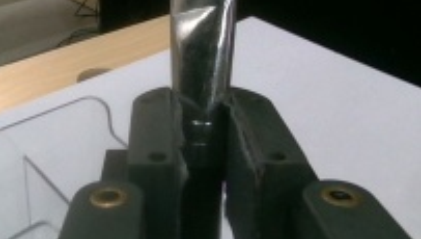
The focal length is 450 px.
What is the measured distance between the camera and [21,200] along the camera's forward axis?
219mm

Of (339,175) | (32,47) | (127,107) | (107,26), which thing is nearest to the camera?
(339,175)

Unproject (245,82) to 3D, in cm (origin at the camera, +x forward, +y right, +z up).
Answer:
(47.5, 3.5, 3.9)

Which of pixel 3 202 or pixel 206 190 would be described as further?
pixel 3 202

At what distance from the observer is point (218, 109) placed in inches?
3.42

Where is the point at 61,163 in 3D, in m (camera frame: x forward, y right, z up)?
(0.233, -0.080, -0.023)

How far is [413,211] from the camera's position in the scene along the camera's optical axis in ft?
1.17

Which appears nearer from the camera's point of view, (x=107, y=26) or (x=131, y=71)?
(x=131, y=71)

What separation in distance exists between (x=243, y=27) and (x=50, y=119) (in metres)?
0.40

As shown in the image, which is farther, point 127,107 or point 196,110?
point 127,107

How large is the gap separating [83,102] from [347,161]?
249 millimetres

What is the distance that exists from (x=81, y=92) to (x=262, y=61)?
212 millimetres

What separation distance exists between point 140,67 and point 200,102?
38.8 centimetres

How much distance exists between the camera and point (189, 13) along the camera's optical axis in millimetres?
83

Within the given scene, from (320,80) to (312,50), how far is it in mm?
70

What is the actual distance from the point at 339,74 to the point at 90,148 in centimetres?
35.3

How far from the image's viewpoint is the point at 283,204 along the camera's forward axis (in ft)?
0.25

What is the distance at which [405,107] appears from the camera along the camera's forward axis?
0.48 m

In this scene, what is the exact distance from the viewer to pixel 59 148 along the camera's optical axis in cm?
22.9

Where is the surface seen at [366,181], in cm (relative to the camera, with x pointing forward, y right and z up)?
(37.3, 12.0, -4.8)

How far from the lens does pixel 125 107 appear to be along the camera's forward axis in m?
0.40

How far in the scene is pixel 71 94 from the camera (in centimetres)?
40.4

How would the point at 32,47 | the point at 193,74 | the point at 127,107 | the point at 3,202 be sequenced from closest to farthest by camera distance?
the point at 193,74
the point at 3,202
the point at 127,107
the point at 32,47
